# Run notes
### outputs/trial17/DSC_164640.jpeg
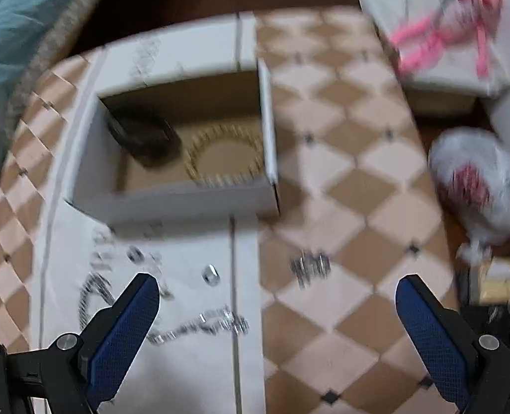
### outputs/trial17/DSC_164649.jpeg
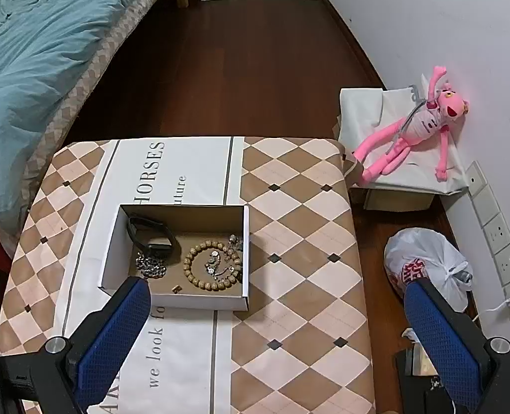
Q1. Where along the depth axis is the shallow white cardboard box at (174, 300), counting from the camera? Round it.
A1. 34 cm from the camera.

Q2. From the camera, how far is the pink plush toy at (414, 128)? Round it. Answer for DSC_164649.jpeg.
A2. The depth is 80 cm.

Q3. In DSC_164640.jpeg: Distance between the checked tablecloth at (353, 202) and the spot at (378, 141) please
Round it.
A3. I get 7 cm.

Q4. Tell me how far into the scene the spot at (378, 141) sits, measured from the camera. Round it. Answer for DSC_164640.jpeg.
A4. 29 cm.

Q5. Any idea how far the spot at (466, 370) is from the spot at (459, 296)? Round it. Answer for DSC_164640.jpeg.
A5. Looks like 70 cm.

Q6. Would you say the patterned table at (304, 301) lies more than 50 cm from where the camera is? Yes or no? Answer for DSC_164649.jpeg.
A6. no

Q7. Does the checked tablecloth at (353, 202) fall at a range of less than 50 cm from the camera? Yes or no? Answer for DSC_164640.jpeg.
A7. yes

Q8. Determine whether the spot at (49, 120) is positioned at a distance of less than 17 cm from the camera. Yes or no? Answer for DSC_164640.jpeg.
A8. no

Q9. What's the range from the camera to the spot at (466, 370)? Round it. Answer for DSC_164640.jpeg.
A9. Maybe 6 cm.

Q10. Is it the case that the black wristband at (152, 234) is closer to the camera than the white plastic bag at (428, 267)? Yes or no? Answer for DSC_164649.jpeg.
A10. yes

